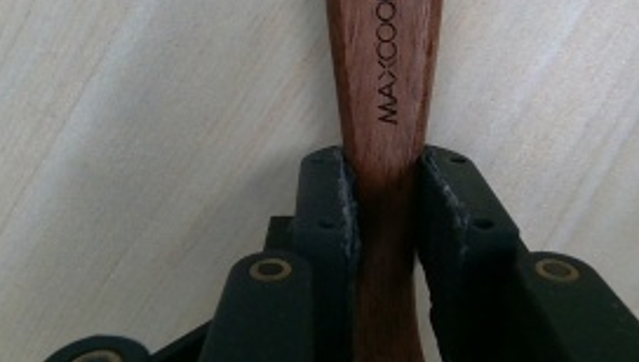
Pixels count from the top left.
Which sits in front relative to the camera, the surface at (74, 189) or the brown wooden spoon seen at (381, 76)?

the brown wooden spoon seen at (381, 76)

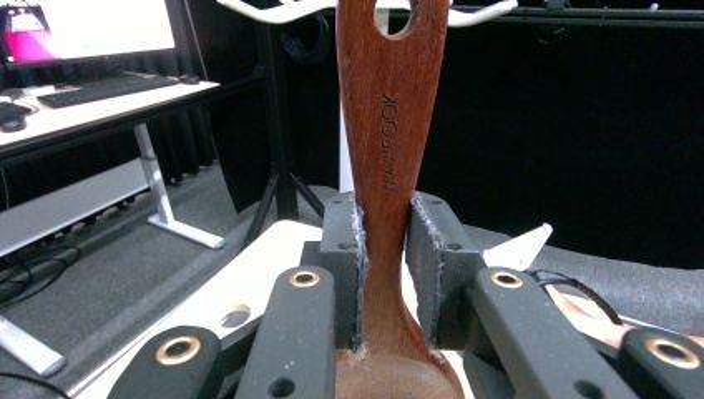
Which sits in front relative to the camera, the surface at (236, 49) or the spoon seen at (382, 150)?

the spoon seen at (382, 150)

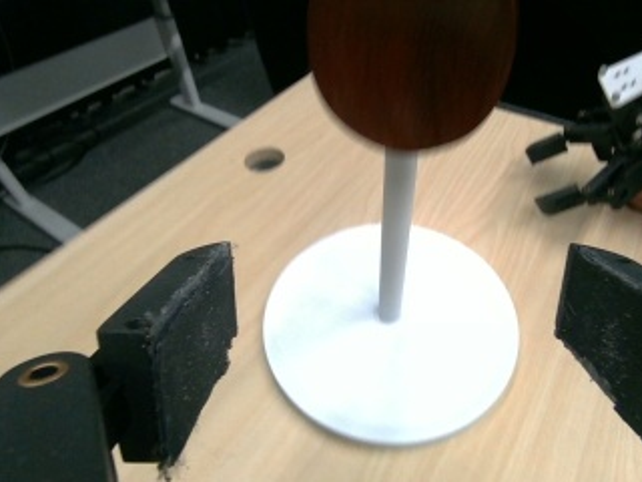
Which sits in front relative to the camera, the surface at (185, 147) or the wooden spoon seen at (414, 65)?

the wooden spoon seen at (414, 65)

